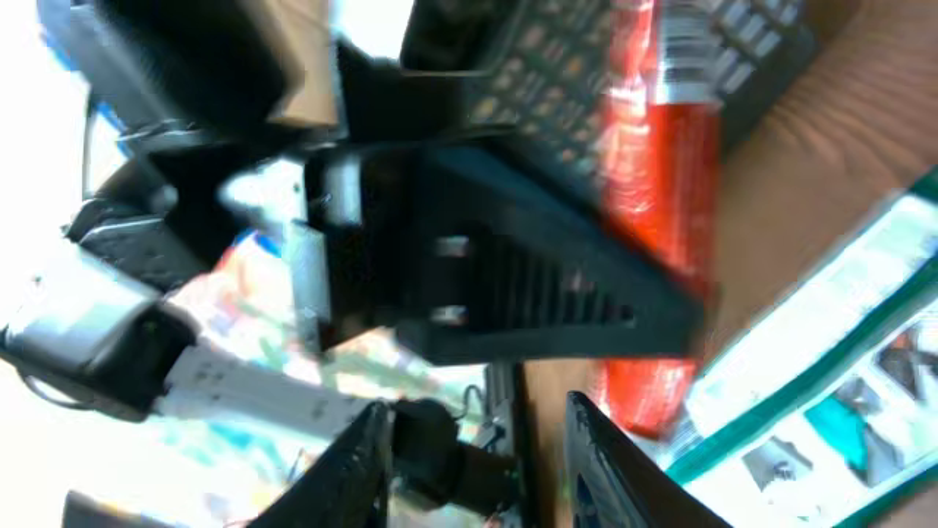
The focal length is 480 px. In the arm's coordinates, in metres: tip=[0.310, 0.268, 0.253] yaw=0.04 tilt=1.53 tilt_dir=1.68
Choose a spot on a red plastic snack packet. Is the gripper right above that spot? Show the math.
Red plastic snack packet: at (663, 116)
Spot straight below the gripper: below the picture
Error right in the picture ≈ 0.069 m
Error up in the picture ≈ 0.038 m
Picture right, in the arm's axes = (cos(yaw), sin(yaw)) = (cos(0.04), sin(0.04)) = (0.999, 0.040)
Picture up, in the arm's axes = (-sin(yaw), cos(yaw)) = (-0.040, 0.999)
Move = error right × picture right + error up × picture up = 0.069 × (0.999, 0.040) + 0.038 × (-0.040, 0.999) = (0.067, 0.041) m
New position = tip + move = (0.310, 0.268) + (0.067, 0.041) = (0.377, 0.309) m
Length of the move = √(0.067² + 0.041²) = 0.079 m
Lined up (within 0.02 m)? 0.079 ≥ 0.02, so no
